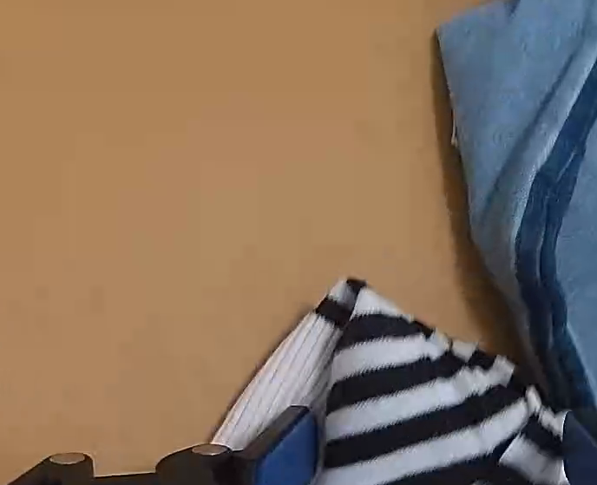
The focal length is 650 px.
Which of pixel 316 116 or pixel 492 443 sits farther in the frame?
pixel 316 116

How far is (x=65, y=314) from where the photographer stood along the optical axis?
162 millimetres

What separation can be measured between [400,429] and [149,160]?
0.332ft

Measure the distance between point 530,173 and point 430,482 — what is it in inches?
3.98

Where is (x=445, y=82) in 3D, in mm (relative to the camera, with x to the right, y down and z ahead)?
(52, -59, 228)

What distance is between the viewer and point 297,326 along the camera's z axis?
182 millimetres

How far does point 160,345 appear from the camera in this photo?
16.8 centimetres

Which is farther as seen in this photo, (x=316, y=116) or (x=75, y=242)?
(x=316, y=116)

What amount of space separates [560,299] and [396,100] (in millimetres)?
87

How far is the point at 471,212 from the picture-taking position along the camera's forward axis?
20.7 cm

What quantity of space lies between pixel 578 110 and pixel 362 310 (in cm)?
10.4

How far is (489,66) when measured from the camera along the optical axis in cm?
21.4

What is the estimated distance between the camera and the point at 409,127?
0.217 metres

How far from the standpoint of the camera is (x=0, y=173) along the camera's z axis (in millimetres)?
166

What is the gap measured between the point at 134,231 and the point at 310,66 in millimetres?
81

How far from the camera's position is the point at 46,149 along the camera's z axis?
0.172 m

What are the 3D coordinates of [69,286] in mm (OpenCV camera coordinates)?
(-61, 11, 164)

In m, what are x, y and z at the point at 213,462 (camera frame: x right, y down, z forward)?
(-0.015, 0.035, 0.100)

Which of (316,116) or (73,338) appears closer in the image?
(73,338)

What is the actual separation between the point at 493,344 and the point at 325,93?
3.90 inches

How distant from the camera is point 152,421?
0.161 m
